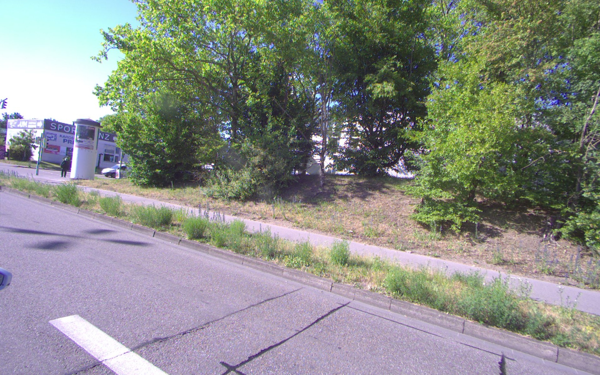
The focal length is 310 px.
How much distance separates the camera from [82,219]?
9104 millimetres

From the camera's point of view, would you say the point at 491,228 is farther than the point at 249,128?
No

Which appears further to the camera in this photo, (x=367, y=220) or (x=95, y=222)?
(x=367, y=220)

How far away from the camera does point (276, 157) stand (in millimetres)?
14595

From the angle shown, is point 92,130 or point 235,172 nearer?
point 235,172

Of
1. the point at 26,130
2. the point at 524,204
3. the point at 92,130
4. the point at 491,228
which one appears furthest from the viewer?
the point at 26,130

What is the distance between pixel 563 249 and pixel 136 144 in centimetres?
1914

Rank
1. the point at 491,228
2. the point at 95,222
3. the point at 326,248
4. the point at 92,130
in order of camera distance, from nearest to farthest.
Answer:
the point at 326,248
the point at 95,222
the point at 491,228
the point at 92,130

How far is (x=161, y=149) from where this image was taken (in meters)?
16.7

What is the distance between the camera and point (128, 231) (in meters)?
8.26

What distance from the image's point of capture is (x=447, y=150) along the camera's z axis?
9.46 m

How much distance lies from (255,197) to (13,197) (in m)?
9.32

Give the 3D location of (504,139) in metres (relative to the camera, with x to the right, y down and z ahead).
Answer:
(5.66, -1.52, 8.61)

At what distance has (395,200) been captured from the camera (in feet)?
40.4

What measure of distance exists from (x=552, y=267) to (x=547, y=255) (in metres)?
0.29

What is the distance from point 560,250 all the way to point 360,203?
249 inches

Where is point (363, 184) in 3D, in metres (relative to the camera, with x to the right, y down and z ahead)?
(2.90, -0.52, 14.37)

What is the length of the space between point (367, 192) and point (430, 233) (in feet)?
13.0

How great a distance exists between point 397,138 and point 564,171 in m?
6.46

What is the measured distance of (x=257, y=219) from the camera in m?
11.6

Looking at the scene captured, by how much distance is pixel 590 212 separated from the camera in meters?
8.34

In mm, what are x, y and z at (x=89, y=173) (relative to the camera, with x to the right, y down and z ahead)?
(-14569, -1452, 21228)

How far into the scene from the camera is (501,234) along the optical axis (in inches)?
367
